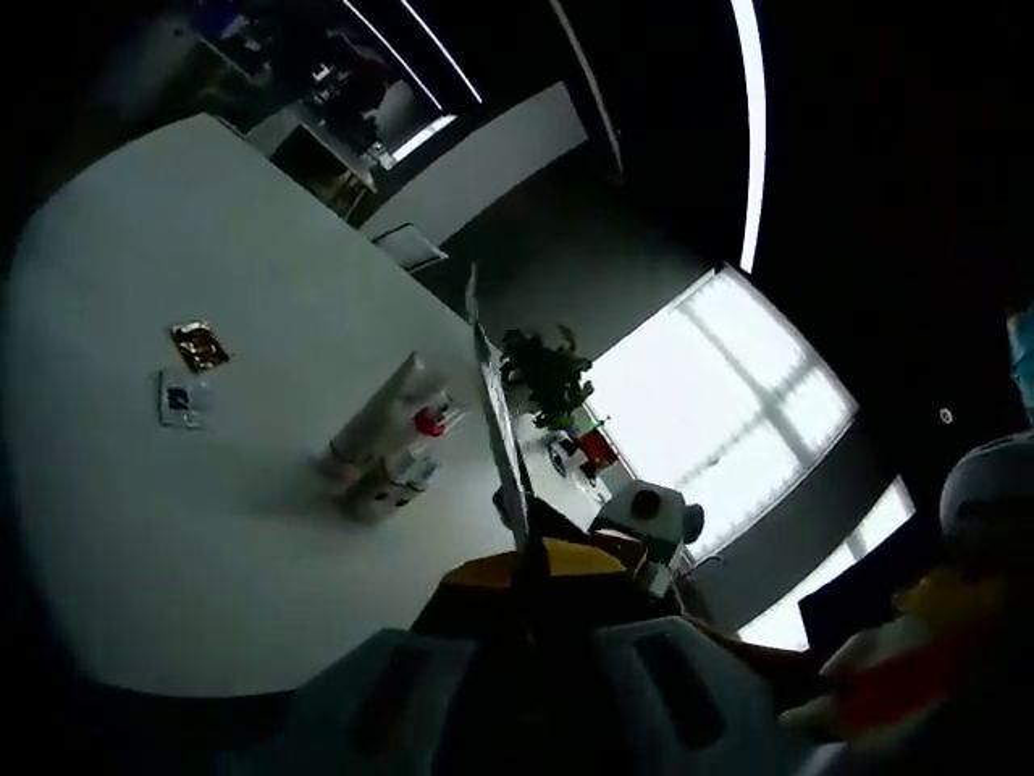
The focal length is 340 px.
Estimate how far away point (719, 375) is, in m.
2.333
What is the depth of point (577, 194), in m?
3.305
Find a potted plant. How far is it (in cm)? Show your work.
Location: (540, 372)
Edges: (544, 341), (550, 428)
Size in the image = √((550 − 544)² + (428 − 341)²) = 87 px
Physical size ≈ 30.2 cm
Distance = focal length × physical size / size in the image = 340 × 30.2 / 87 = 118.0 cm
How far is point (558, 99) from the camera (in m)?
2.211
